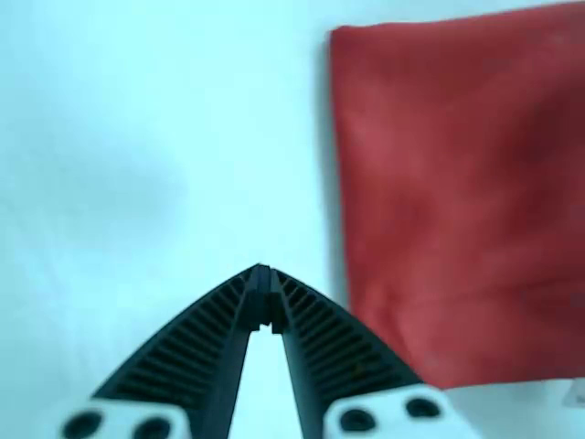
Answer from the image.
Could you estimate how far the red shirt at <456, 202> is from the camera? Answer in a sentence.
The camera sees the red shirt at <456, 202> at a depth of 0.183 m.
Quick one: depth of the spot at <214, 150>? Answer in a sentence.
The camera sees the spot at <214, 150> at a depth of 0.185 m.
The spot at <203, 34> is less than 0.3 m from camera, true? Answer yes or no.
Yes
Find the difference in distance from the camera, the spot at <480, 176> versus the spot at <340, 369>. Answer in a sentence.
The range offset of the spot at <480, 176> beyond the spot at <340, 369> is 0.095 m.
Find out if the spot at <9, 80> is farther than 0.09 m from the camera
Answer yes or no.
Yes
